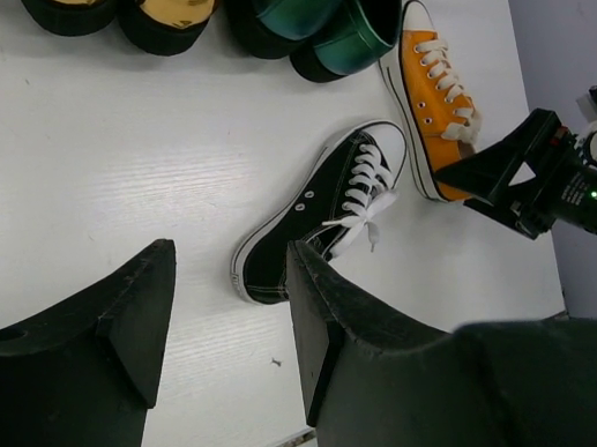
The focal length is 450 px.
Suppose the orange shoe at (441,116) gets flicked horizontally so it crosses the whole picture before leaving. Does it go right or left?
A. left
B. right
A
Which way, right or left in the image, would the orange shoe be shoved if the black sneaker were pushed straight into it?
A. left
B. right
B
